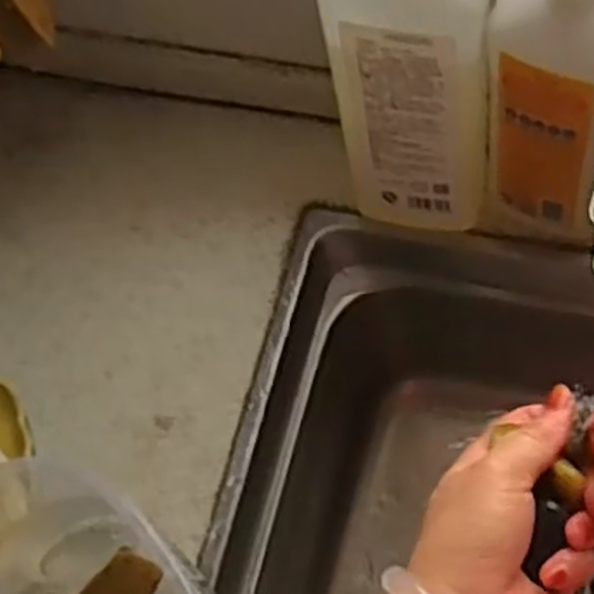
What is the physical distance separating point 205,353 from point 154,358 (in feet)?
0.127

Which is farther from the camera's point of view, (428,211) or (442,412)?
(442,412)

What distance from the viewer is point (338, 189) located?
721mm

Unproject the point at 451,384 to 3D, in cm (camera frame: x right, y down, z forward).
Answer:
(14.1, 8.0, 80.5)

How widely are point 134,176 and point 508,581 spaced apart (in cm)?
50.7

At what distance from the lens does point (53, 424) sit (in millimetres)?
671

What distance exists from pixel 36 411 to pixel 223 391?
0.136 m

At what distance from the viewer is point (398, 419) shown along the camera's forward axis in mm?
807

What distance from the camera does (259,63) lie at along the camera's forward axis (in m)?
0.728

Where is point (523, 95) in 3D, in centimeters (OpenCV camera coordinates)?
(13.7, -12.0, 54.6)

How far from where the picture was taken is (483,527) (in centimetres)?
35.0

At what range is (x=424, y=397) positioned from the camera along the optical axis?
80.7 centimetres

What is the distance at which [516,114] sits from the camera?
0.564m

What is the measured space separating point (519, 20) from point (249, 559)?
389 millimetres

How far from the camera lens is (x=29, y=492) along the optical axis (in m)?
0.638

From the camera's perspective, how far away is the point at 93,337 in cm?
70.5

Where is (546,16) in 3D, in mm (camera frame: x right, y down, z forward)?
(136, -151, 494)

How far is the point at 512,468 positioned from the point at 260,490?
12.04 inches

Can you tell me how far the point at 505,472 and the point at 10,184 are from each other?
54.9 centimetres

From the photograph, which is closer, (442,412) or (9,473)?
(9,473)
